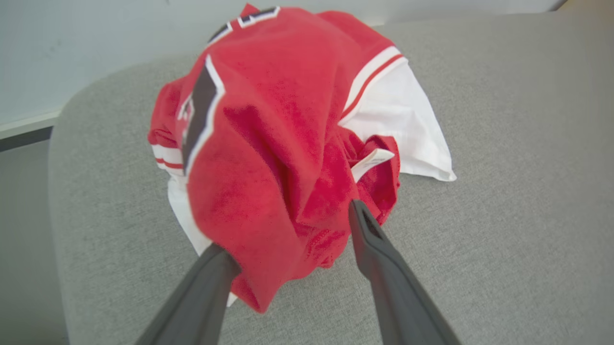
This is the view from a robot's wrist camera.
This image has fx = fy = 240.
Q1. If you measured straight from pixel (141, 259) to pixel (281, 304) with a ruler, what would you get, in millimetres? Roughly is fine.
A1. The distance is about 103 millimeters.

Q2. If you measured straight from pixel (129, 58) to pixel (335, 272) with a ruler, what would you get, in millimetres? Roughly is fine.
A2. Around 500 millimeters.

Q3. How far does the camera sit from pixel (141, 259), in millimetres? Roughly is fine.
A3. About 163 millimeters.

